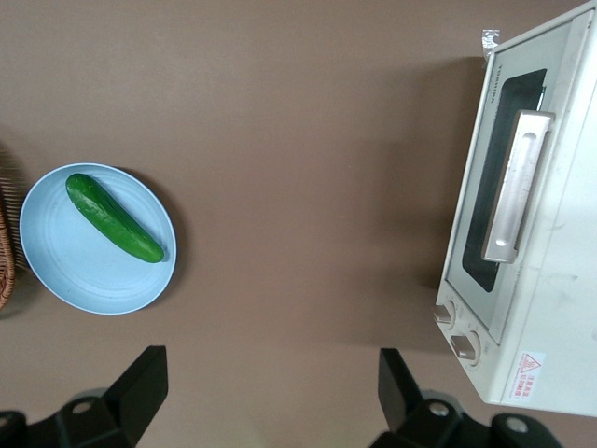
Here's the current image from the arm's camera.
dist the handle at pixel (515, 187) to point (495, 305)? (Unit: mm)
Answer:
121 millimetres.
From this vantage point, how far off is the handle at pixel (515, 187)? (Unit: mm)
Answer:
309 millimetres.
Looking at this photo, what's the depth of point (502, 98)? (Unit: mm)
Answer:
395 millimetres.
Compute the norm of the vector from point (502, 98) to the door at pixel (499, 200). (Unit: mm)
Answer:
150 millimetres.
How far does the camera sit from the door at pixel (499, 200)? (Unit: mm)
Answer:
316 millimetres.
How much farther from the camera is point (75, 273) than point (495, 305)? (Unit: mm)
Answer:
185 millimetres.
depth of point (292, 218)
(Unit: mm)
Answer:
516 millimetres.
